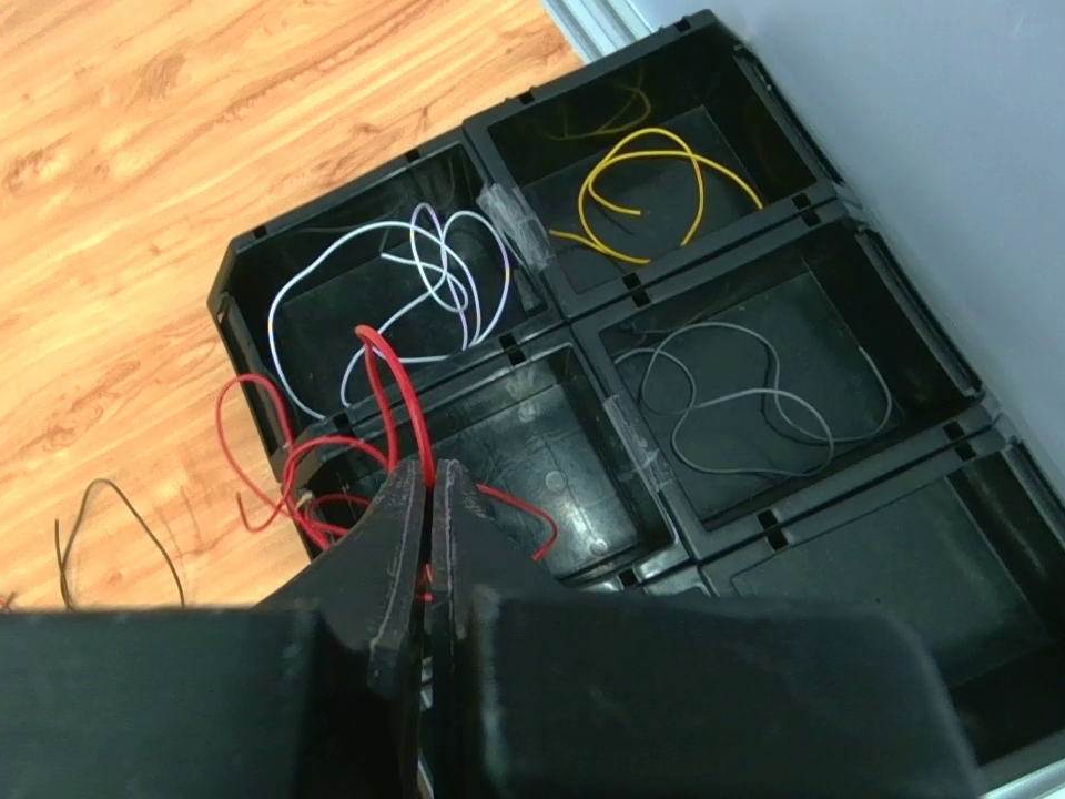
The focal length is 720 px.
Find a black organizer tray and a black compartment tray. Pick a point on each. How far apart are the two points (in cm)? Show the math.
Black organizer tray: at (699, 79), depth ~ 40.9 cm
Black compartment tray: at (808, 286), depth ~ 40.2 cm
Gap across the image ~ 13.4 cm
Depth gap = 40.9 - 40.2 = 0.7 cm
Total distance = sqrt(gap across the image**2 + depth gap**2) = sqrt(13.4**2 + 0.7**2) = 13.4 cm
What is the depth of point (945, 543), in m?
0.365
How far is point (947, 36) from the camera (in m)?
0.287
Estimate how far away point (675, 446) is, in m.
0.393
